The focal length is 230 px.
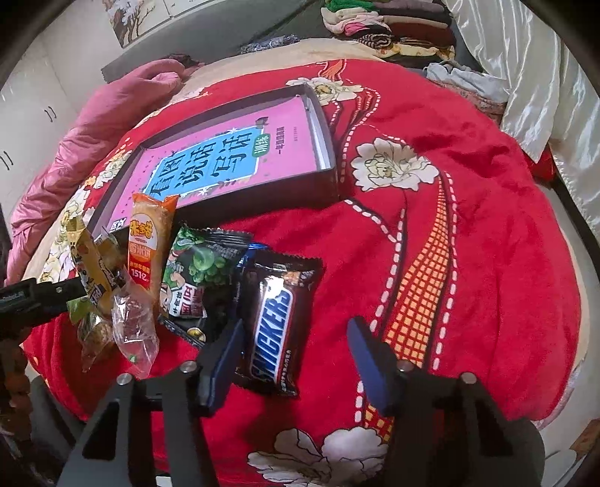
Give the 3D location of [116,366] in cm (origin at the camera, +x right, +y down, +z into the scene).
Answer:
(-15.4, 8.9, 13.5)

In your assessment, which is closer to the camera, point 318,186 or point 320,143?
point 318,186

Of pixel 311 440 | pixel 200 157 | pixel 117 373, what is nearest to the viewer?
pixel 311 440

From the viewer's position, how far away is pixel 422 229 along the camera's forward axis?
13.9 centimetres

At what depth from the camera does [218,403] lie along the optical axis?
0.219 feet

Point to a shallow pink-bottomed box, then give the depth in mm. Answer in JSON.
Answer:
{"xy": [240, 156], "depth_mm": 227}

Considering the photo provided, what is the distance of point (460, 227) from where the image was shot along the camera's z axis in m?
0.136

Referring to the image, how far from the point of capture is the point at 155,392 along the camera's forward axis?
2.41 inches

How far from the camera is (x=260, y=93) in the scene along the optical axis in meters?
0.264

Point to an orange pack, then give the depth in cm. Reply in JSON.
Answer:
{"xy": [150, 239], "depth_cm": 13.9}

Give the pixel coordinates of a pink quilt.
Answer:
(93, 143)

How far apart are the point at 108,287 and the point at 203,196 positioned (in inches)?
4.86

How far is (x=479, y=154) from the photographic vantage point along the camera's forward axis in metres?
0.166

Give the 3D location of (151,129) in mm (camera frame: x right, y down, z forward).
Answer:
(-358, -327, 408)

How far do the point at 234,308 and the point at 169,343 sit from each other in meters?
0.068

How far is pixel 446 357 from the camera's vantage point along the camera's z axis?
0.105m

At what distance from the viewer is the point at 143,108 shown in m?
0.583

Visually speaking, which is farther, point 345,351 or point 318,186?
point 318,186

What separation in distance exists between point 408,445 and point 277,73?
2.115 ft

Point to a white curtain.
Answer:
(544, 74)

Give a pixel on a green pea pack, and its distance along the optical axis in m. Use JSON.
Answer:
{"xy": [199, 269], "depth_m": 0.111}
